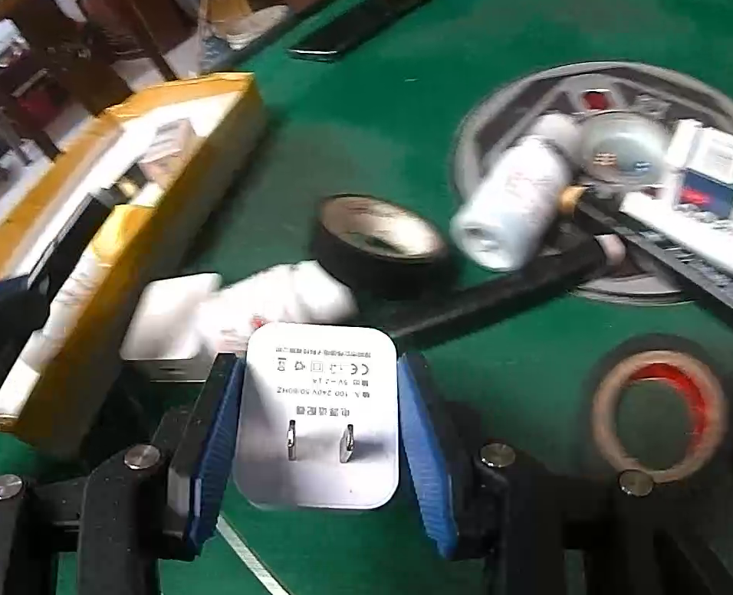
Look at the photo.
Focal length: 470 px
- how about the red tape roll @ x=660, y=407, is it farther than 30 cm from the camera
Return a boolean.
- false
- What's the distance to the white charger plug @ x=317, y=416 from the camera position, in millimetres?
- 114 mm
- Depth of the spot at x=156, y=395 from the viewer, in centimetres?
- 21.8 cm
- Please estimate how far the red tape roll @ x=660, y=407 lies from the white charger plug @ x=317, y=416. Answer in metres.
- 0.125 m
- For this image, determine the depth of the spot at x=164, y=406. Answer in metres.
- 0.212 m
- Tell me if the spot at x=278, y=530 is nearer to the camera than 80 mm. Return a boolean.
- false
